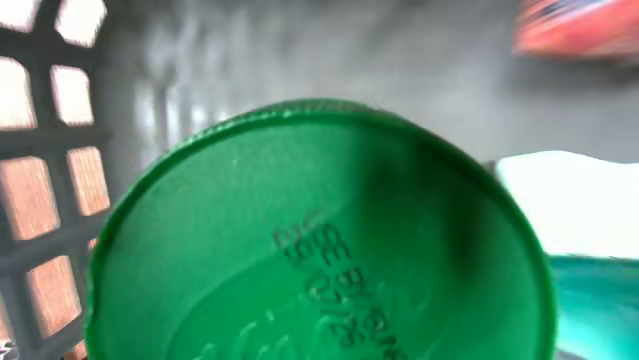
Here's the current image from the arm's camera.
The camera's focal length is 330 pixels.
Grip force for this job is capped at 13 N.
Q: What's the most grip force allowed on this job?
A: The grip force is capped at 13 N.
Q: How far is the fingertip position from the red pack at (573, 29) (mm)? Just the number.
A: 114
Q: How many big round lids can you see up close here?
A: Just one
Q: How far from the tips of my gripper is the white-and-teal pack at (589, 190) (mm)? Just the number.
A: 124
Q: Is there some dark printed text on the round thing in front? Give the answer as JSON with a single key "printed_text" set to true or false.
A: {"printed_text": true}
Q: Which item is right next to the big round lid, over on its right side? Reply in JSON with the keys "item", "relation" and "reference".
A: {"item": "white and teal object", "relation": "next to", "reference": "round green lid"}
